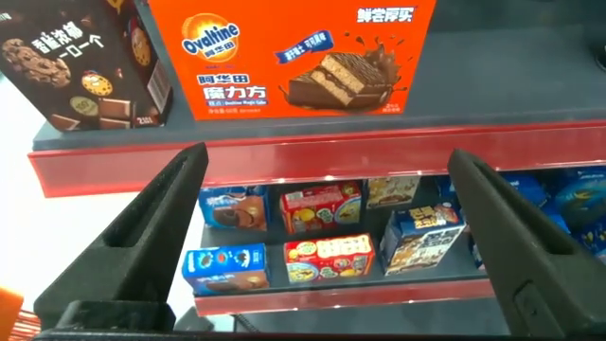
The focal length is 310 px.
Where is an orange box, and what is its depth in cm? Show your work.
Position in the image: (312, 57)
Endpoints: (171, 59), (418, 59)
Size in the image = 418 - 171 = 247 px
Actual size ~ 17.1 cm
Depth = focal length * actual size / size in the image = 310 * 17.1 / 247 = 21.5 cm
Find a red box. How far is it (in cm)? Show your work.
Position in the image: (331, 257)
Endpoints: (286, 263), (374, 253)
Size in the image = sqrt((374 - 286)**2 + (263 - 253)**2) = 89 px
Actual size ~ 15.2 cm
Depth = focal length * actual size / size in the image = 310 * 15.2 / 89 = 52.9 cm
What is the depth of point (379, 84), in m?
0.23
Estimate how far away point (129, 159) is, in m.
0.25
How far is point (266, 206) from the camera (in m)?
0.61
